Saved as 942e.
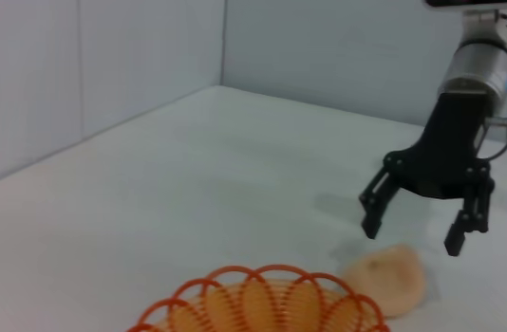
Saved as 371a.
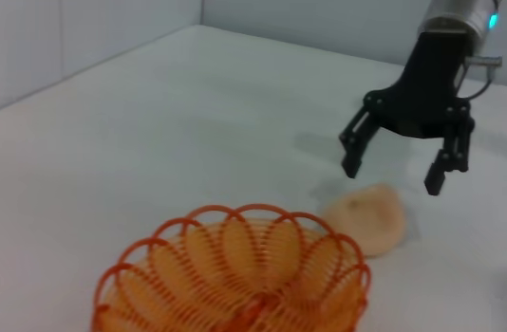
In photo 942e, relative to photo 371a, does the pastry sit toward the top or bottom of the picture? bottom
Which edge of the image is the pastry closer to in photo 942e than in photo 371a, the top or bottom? bottom
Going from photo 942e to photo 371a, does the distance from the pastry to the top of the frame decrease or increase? decrease
